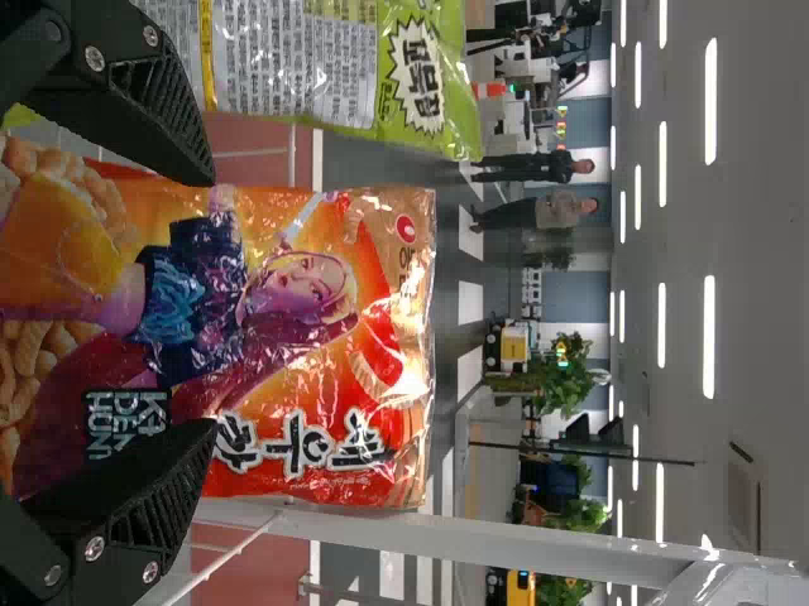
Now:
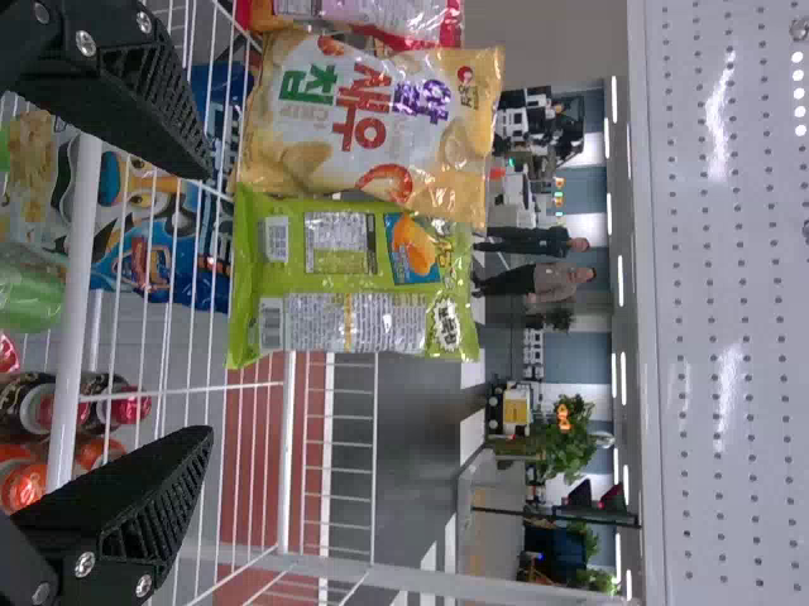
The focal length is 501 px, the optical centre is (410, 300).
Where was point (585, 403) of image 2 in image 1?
[583, 340]
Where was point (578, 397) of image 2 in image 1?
[576, 334]
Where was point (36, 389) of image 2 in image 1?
out of view
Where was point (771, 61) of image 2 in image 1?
out of view
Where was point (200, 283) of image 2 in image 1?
out of view
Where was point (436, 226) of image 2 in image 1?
out of view
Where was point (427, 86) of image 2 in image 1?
out of view
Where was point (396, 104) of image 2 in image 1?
out of view
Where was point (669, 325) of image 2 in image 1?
out of view
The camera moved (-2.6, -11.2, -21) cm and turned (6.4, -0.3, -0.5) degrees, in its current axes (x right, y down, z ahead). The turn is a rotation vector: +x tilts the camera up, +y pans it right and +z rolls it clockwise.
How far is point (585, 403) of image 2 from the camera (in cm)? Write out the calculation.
Match in image 1: (583, 340)
Lens distortion: small
Corrected for the turn = (583, 340) rotated by (-6.4, 0.3, 0.5) degrees = (588, 399)
Shift in y = 399 - 403 = -4 px, too small to triangulate
Depth ≈ 672.4 cm
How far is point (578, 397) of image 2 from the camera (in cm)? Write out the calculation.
Match in image 1: (576, 334)
Lens distortion: small
Corrected for the turn = (576, 334) rotated by (-6.4, 0.3, 0.5) degrees = (581, 392)
Shift in y = 392 - 397 = -5 px, too small to triangulate
Depth ≈ 676.2 cm
